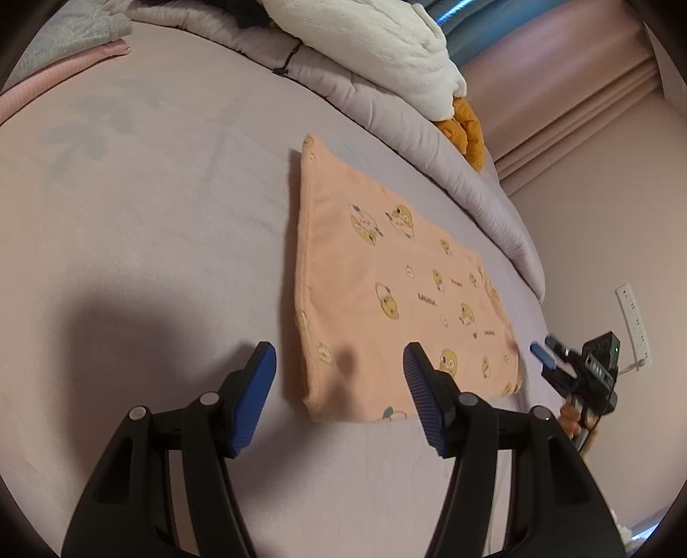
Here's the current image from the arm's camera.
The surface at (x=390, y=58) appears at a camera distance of 10 inches.
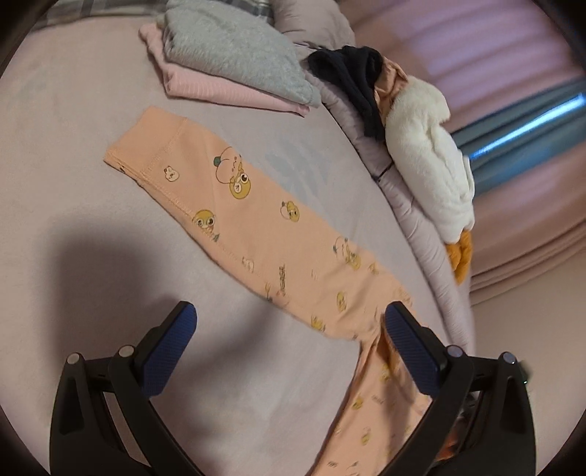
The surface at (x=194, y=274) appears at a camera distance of 5 inches.
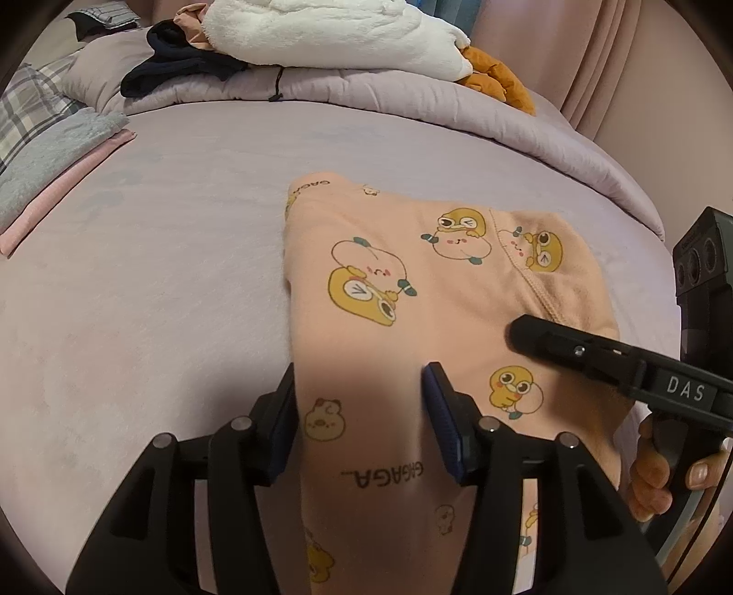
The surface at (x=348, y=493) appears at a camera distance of 3 inches.
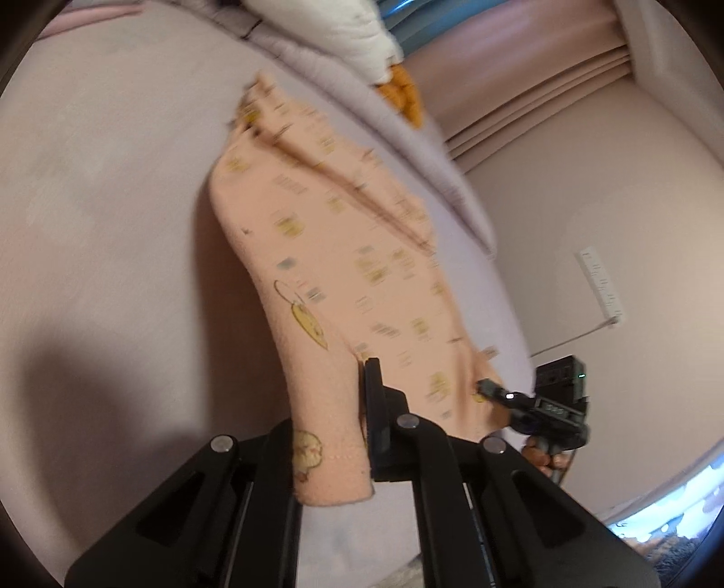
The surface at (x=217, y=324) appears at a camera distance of 5 inches.
